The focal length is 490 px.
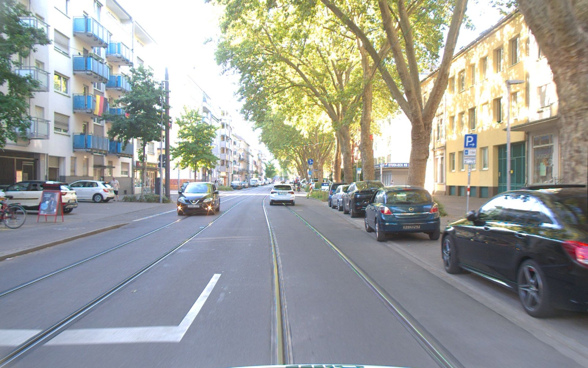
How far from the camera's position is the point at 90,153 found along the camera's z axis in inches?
1468

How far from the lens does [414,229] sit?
12928 millimetres

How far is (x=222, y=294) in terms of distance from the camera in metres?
6.82

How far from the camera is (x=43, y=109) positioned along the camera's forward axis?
3203 centimetres

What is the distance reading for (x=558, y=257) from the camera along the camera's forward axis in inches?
211

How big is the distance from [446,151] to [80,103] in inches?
1323

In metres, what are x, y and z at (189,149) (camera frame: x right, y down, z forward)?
(-13.01, -3.55, 58.69)

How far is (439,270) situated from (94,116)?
117ft

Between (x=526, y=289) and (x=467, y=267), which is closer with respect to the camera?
(x=526, y=289)

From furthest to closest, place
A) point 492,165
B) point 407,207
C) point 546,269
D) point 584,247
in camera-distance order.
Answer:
1. point 492,165
2. point 407,207
3. point 546,269
4. point 584,247

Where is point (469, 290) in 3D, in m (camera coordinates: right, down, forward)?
(2.53, 1.54, 7.34)

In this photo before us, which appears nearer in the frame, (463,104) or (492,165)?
(492,165)

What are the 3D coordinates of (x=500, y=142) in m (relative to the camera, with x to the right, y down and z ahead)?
(15.09, -2.75, 37.00)

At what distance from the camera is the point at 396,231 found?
12938mm

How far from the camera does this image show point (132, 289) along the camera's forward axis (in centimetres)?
728

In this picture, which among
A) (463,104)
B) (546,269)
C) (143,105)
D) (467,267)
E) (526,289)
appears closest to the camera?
(546,269)

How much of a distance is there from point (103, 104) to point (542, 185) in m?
35.8

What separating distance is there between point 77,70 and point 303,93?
23.0 meters

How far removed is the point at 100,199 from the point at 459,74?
32928mm

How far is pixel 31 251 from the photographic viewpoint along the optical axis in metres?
10.9

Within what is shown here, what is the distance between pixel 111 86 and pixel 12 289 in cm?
3914

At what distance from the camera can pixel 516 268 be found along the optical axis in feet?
20.3

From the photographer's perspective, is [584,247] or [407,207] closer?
[584,247]
